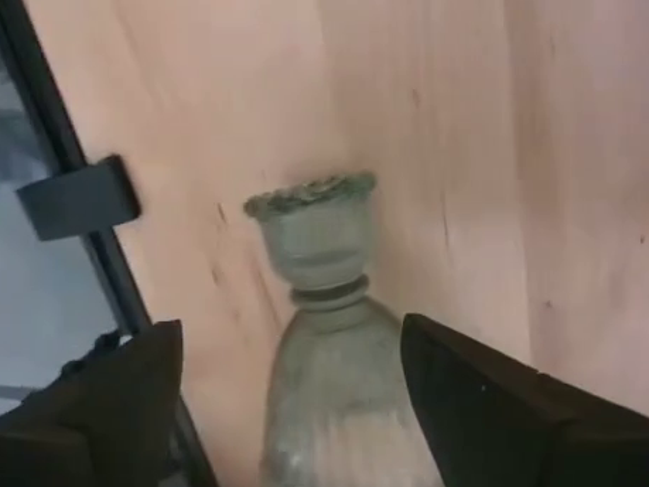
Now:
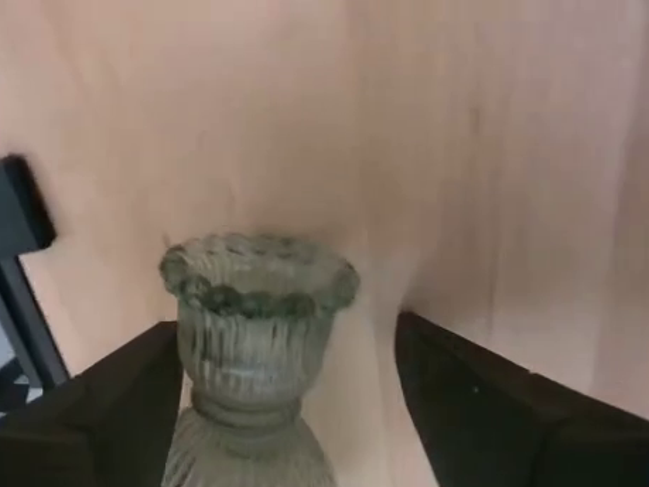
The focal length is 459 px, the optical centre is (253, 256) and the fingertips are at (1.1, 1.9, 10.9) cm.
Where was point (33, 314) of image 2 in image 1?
[124, 273]
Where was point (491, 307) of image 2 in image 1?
[446, 228]
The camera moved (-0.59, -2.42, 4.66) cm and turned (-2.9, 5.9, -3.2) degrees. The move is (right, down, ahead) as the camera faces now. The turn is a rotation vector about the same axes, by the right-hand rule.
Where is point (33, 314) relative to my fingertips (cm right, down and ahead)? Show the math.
In image 1: (124, 273)
Lens distortion: small
Without the rotation = (124, 273) rotated by (2.9, -5.9, 3.2) degrees = (71, 241)
Disparity in y = 241 - 314 = -73 px
Pixels from centre = 241 - 256 = -15 px
Depth = (focal length · move down - pixels from centre · move ahead) / disparity = (459 · (-2.42) - (-15) · 4.66) / (-73) = (-1110.78 - (-69.9)) / (-73) = -1040.88 / (-73) = 14.3 cm
Right of the camera = (x - centre x) · depth / focal length = (33 - 253) · 14.3 / 459 = -6.9 cm
Down from the camera = (y - centre y) · depth / focal length = (314 - 256) · 14.3 / 459 = 1.8 cm
From the fingertips = (right, down, depth) - fingertips = (-6.9, 1.8, 14.3) - (1.1, 1.9, 10.9) = (-8.0, -0.1, 3.4) cm
If I closed now, would that point be between the fingertips? no
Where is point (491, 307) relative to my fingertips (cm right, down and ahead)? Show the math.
In image 1: (446, 228)
Lens distortion: small
Without the rotation = (446, 228) rotated by (2.9, -5.9, 3.2) degrees = (395, 215)
Disparity in x = 395 - 491 = -96 px
Pixels from centre = 395 - 253 = 142 px
Depth = (focal length · move right - pixels from centre · move ahead) / disparity = (459 · (-0.59) - 142 · 4.66) / (-96) = (-270.81 - 661.72) / (-96) = -932.53 / (-96) = 9.7 cm
Right of the camera = (x - centre x) · depth / focal length = (491 - 253) · 9.7 / 459 = 5.0 cm
Down from the camera = (y - centre y) · depth / focal length = (307 - 256) · 9.7 / 459 = 1.1 cm
From the fingertips = (right, down, depth) - fingertips = (5.0, 1.1, 9.7) - (1.1, 1.9, 10.9) = (3.9, -0.8, -1.2) cm
If I closed now, would that point be between the fingertips? maybe
